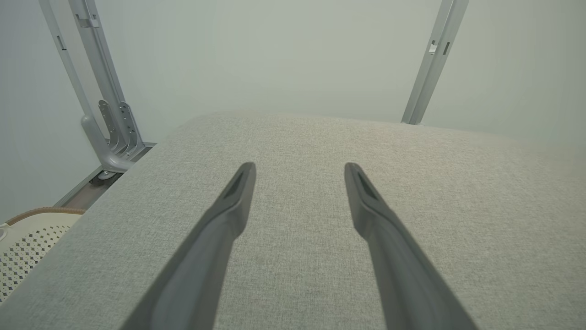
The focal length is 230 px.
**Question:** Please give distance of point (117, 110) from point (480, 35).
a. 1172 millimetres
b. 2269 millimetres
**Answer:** a

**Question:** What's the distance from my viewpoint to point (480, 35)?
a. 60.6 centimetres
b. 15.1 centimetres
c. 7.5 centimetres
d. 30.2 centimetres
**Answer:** a

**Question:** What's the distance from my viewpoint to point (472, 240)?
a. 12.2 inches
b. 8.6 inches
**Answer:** b

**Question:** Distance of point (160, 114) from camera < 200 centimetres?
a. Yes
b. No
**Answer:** a

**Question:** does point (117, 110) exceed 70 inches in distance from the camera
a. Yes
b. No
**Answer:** b

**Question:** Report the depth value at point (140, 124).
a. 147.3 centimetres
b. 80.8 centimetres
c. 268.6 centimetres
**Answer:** b

